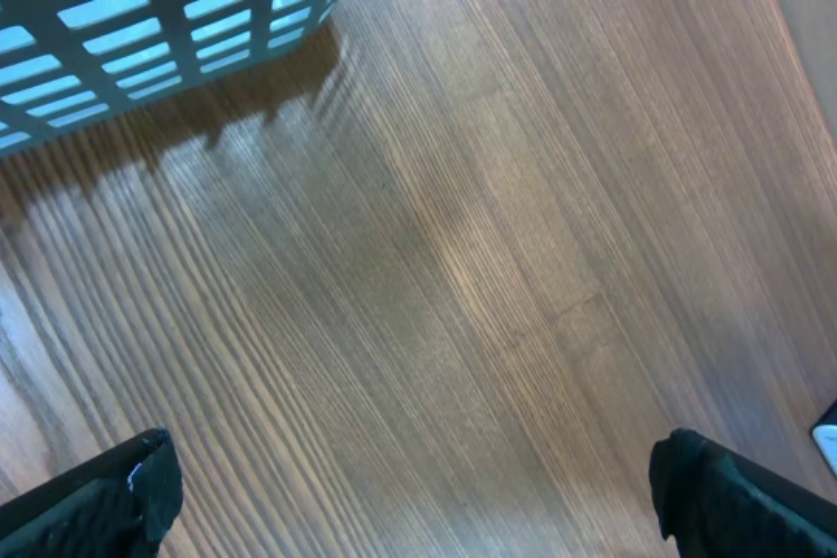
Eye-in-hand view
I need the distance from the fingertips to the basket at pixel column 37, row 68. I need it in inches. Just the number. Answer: 7.5
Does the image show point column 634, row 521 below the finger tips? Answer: yes
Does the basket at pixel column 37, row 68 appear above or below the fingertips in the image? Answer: above
